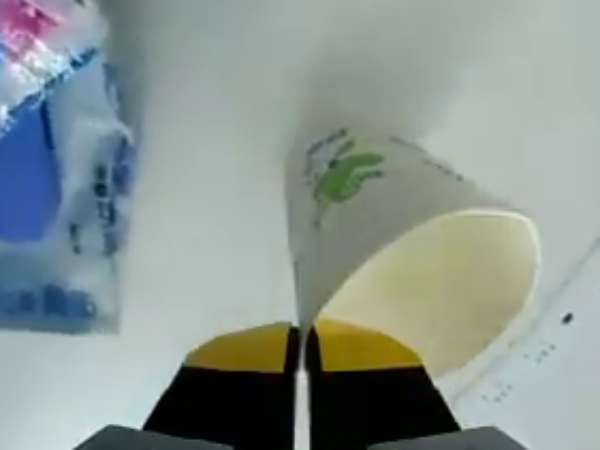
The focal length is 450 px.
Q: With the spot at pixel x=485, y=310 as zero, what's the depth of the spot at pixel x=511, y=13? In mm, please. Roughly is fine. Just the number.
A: 35
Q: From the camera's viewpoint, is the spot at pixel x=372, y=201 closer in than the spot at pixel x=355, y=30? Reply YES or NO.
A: YES.
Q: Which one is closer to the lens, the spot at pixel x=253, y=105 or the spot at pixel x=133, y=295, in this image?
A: spot at pixel x=253, y=105
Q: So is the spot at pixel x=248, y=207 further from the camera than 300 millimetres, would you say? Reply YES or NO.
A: NO.
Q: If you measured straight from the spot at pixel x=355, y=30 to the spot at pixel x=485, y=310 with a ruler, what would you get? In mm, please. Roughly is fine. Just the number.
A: 112
